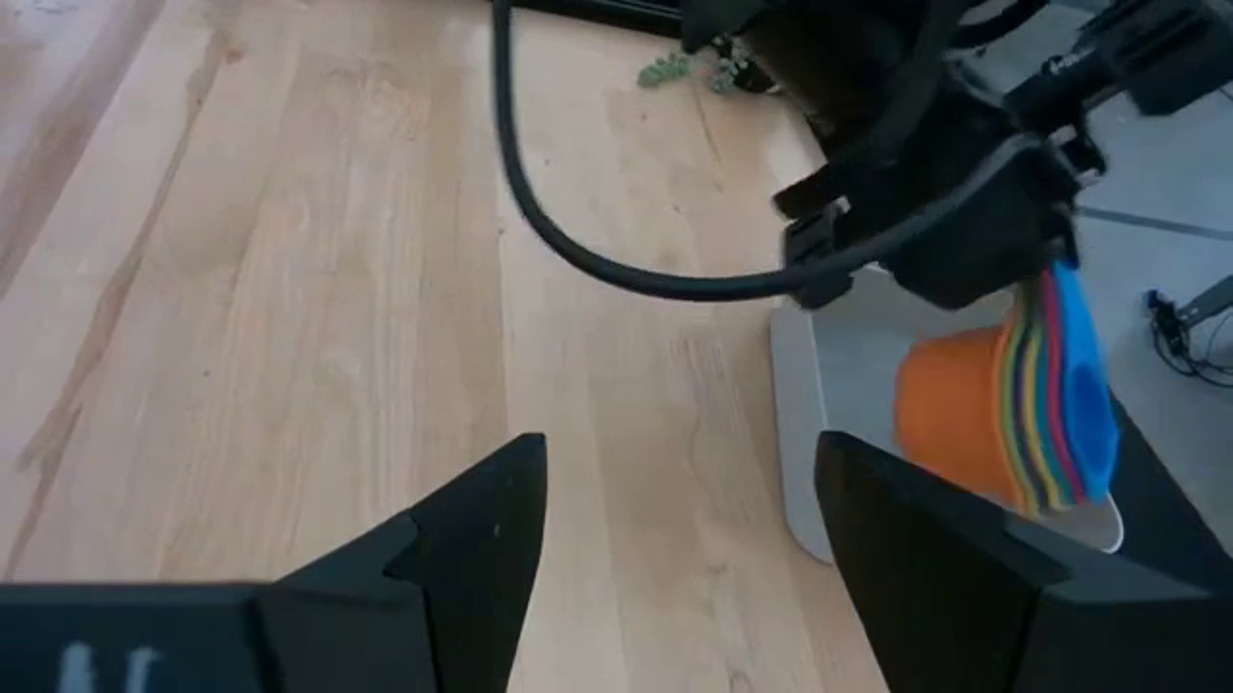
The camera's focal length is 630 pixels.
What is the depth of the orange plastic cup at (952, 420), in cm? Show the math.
Real size ≈ 4.9 cm
Opposite edges: (897, 424), (998, 417)
Size in the image = √((998 - 897)² + (424 - 417)²) = 101 px
Depth = focal length × real size / size in the image = 630 × 4.9 / 101 = 30.6 cm
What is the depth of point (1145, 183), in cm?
270.9
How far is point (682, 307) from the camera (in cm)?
40.9
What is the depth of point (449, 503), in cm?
7.7
